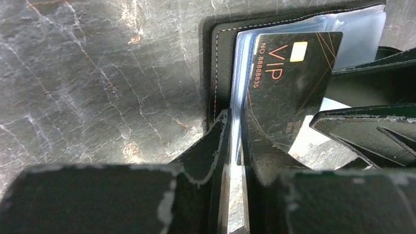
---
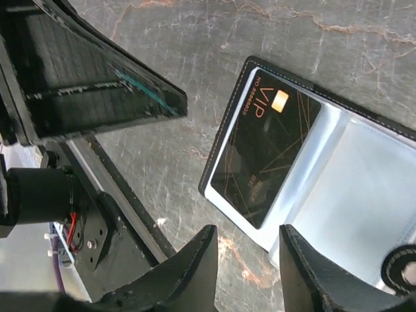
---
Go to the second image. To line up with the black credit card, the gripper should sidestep right.
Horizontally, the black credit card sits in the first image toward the right.
